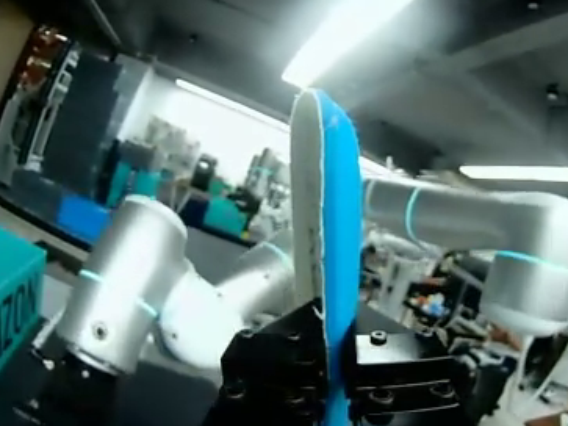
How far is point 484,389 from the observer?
170.1 cm

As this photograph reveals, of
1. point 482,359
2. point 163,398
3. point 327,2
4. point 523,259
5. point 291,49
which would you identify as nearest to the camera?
point 523,259

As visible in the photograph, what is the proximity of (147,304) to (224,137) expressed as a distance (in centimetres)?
448.6

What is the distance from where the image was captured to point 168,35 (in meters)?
3.98

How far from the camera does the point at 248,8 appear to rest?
2882mm

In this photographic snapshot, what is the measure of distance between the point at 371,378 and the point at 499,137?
3909 millimetres

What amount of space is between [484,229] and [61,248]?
62.54 inches

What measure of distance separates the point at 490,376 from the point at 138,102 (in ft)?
17.06

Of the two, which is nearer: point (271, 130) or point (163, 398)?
point (163, 398)

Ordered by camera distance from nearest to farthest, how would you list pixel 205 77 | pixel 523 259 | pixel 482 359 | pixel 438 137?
pixel 523 259, pixel 482 359, pixel 438 137, pixel 205 77

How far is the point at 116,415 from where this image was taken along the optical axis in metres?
0.44

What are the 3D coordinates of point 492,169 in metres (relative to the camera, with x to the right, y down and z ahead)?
(2.736, -0.535, 3.733)

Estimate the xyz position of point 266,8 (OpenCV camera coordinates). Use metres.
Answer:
(-0.233, -1.968, 2.789)

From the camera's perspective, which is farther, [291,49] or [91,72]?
[291,49]

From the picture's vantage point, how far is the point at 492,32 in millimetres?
1707

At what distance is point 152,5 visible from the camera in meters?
3.34

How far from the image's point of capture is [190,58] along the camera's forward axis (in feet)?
14.11

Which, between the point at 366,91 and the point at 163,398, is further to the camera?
the point at 366,91

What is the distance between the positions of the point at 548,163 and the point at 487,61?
2.06 meters

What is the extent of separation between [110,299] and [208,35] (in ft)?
13.57

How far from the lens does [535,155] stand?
9.943 feet

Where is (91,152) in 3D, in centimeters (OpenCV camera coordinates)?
(-164.9, -46.0, 243.0)

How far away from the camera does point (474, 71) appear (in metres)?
2.35
